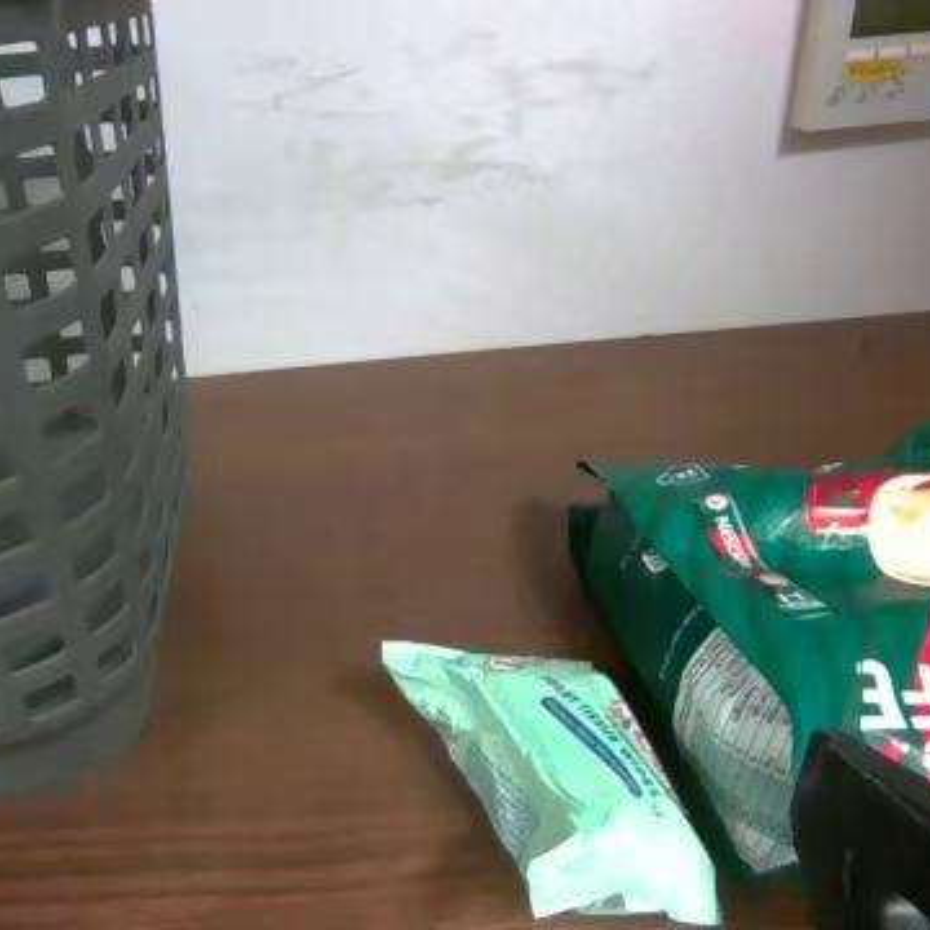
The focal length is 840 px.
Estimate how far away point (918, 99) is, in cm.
56.4
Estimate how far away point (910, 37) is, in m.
0.544
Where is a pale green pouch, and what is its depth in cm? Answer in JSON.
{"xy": [556, 773], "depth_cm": 23.9}
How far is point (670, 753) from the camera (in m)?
0.304
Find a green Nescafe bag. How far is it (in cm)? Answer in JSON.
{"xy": [905, 621], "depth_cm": 26.1}
